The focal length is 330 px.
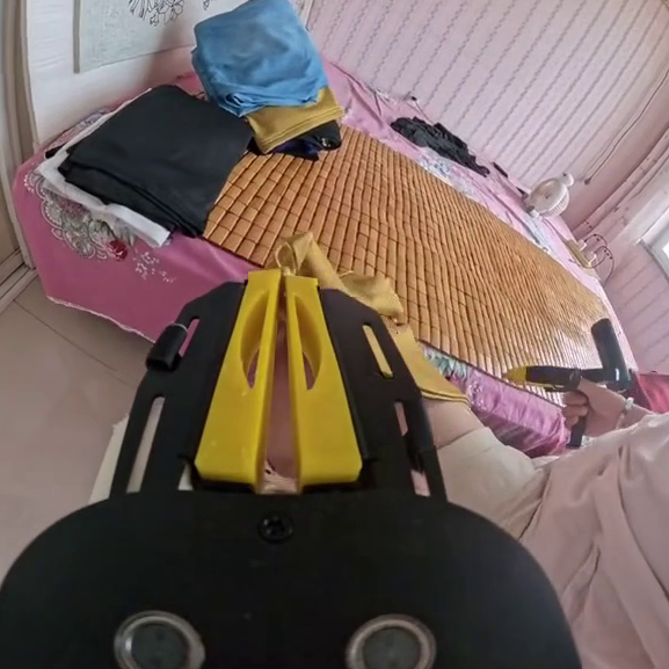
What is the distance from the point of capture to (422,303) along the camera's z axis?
75.4 centimetres

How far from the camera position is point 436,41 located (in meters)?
1.76

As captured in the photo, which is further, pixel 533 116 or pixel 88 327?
pixel 533 116

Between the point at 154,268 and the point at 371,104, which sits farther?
the point at 371,104

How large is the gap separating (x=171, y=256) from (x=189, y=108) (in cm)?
36.4

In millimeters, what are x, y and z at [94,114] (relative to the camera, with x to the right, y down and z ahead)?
(-596, -531, 543)

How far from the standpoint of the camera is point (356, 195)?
89.1 centimetres

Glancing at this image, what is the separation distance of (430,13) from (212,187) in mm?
2483

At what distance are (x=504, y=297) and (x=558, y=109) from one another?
7.723ft

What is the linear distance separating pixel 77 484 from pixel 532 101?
3522 millimetres

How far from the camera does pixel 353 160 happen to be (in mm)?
1019

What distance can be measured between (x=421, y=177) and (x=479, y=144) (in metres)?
1.70

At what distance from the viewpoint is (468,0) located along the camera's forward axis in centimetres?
146.5

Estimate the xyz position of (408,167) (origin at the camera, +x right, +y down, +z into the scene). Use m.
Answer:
(0.328, -0.677, 1.233)

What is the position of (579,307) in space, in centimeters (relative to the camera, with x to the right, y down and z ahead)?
(121.5, -7.5, 139.0)

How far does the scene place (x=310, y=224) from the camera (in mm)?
715

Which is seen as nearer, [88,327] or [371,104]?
[88,327]

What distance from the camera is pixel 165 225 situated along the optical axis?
49.5 cm

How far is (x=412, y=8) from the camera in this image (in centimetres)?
159.1

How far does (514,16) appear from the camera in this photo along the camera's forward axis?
148.1 centimetres

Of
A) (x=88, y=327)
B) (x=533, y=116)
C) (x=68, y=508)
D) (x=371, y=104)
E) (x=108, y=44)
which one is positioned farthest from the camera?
(x=533, y=116)

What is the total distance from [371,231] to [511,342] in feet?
1.66

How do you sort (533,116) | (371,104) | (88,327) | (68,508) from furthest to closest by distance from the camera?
(533,116), (371,104), (88,327), (68,508)
